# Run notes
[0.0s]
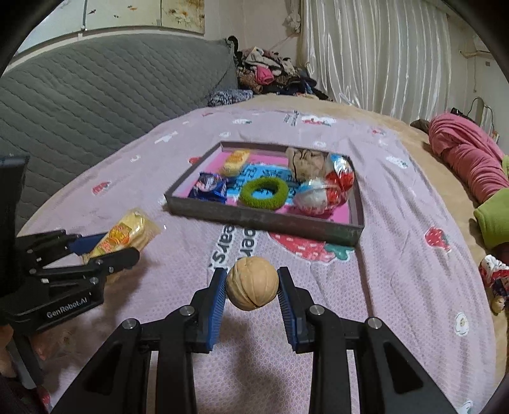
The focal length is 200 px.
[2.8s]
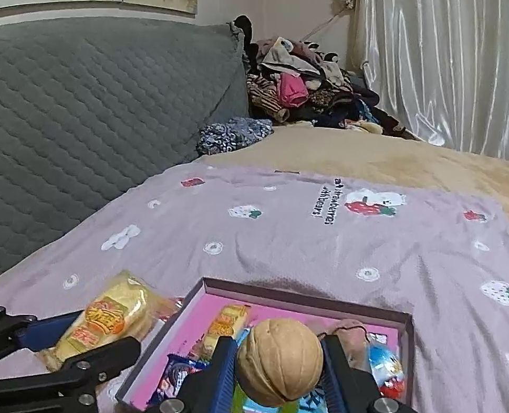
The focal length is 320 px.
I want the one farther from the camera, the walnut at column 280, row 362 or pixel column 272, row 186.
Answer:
pixel column 272, row 186
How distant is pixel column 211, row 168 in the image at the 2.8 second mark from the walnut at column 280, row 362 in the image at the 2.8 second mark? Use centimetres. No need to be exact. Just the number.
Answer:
93
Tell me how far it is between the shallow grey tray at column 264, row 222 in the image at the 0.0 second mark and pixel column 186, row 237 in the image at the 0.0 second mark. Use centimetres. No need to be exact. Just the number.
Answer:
11
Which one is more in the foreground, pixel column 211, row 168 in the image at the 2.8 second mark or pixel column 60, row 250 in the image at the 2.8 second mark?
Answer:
pixel column 60, row 250 in the image at the 2.8 second mark
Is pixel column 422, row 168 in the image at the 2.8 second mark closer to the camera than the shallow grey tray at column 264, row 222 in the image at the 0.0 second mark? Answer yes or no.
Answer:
no
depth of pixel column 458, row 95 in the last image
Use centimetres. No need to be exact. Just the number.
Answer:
196
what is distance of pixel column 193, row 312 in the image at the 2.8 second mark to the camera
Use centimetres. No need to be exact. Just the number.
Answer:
44
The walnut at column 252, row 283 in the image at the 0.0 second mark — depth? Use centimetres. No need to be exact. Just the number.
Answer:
10
